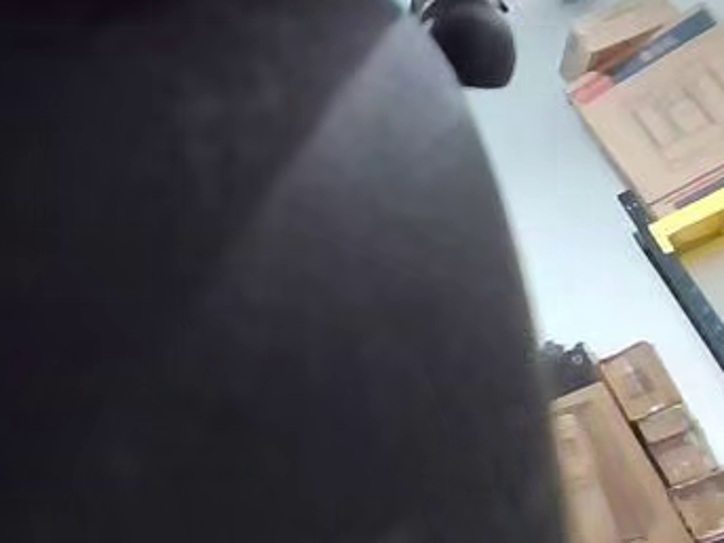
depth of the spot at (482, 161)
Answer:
That's 2.6 in.
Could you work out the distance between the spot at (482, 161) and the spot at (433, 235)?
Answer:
About 0.5 in apart.
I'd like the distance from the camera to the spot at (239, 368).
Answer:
Close to 2.8 in.
